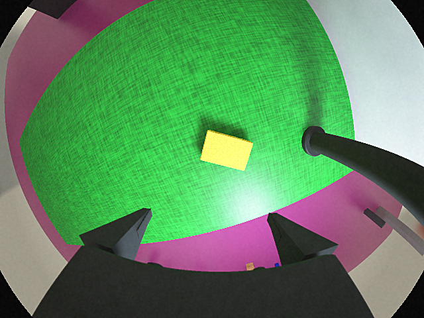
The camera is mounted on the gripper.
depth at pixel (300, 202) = 1187 millimeters.
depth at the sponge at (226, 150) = 350 millimeters.
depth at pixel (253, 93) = 341 millimeters.
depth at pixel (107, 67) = 311 millimeters.
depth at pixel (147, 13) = 266 millimeters.
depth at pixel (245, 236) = 1283 millimeters.
